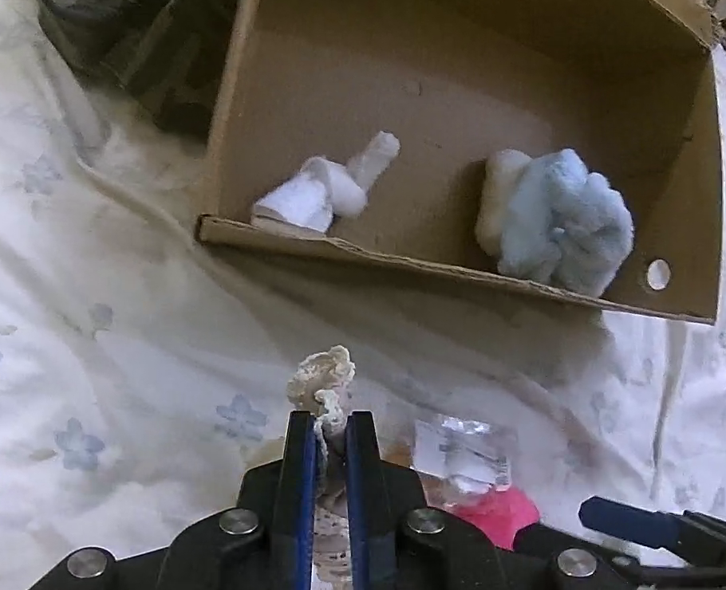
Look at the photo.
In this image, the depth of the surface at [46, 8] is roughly seventeen centimetres.
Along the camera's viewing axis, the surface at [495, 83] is twenty-nine centimetres out.
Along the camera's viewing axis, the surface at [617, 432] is thirty centimetres out.
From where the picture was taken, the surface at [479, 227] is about twenty-seven centimetres away.
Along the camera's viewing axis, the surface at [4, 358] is seventeen centimetres out.
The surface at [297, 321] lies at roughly twenty-three centimetres from the camera.
